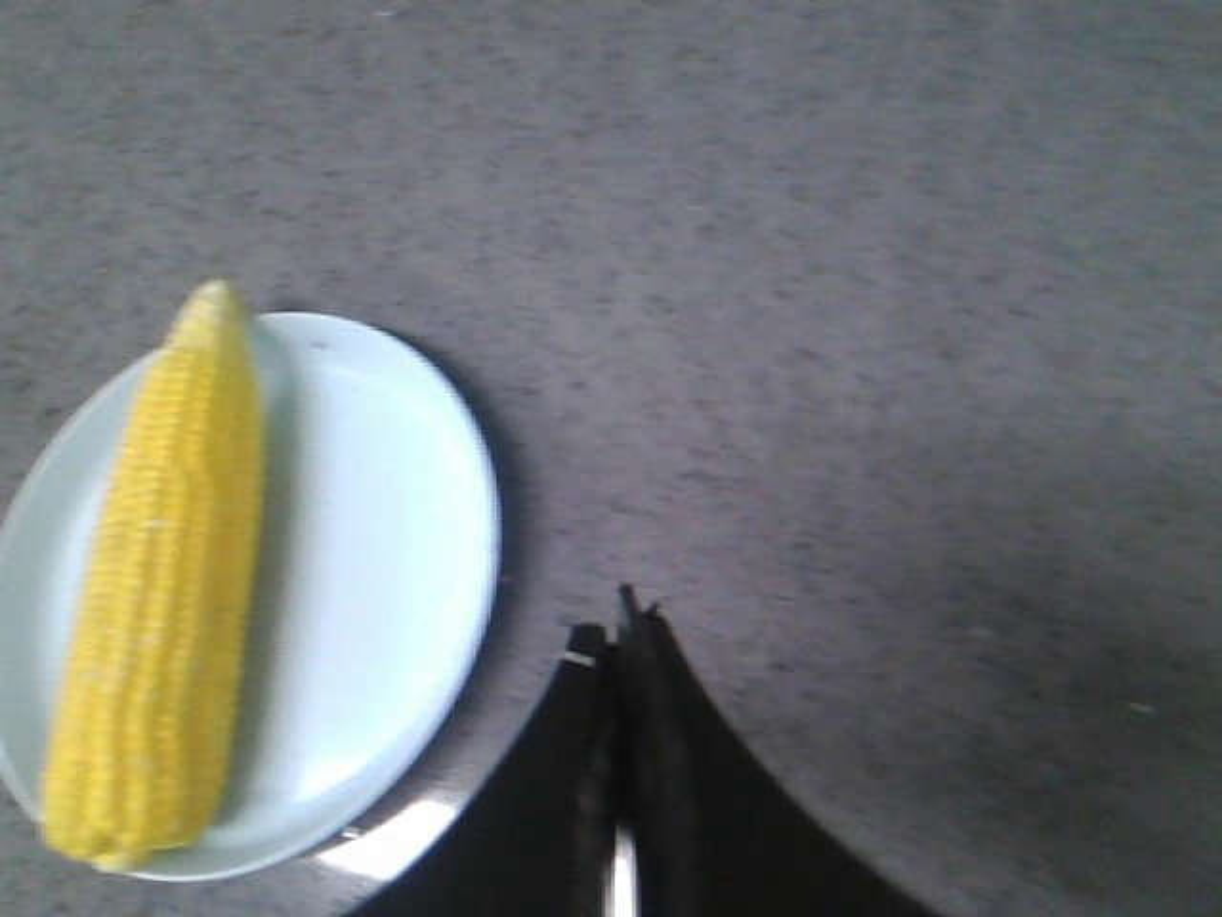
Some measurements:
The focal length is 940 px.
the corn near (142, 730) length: 184mm
